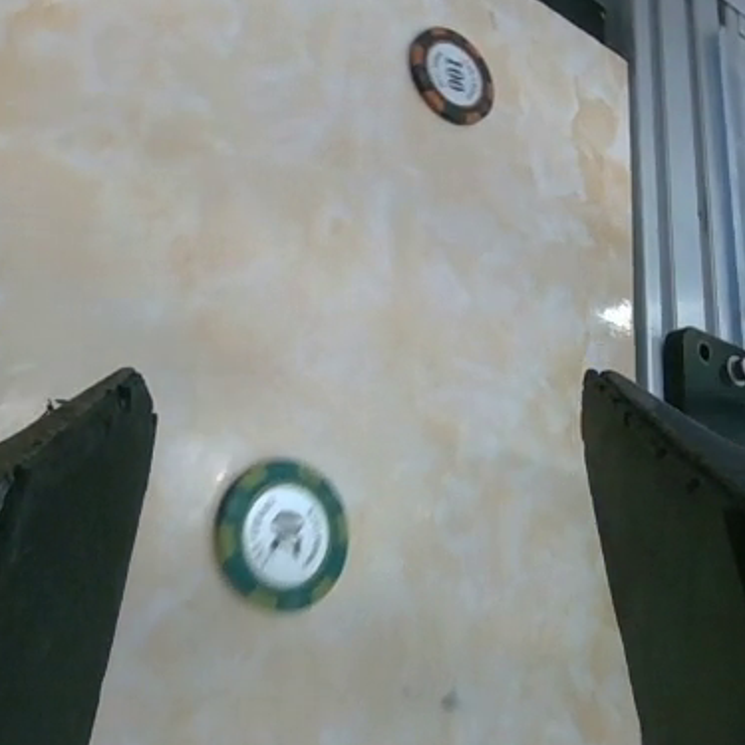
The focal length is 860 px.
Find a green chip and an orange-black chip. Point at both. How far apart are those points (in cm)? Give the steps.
Green chip: pixel (279, 539), depth ≈ 23.0 cm
Orange-black chip: pixel (447, 64), depth ≈ 32.7 cm
Difference in the image plane ≈ 16.1 cm
Depth difference = 32.7 − 23.0 = 9.7 cm
Straight-line distance = √(difference in the image plane² + depth difference²) = √(16.1² + 9.7²) = 18.8 cm
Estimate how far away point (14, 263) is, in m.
0.212
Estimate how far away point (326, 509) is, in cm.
24.1
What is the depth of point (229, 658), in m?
0.215
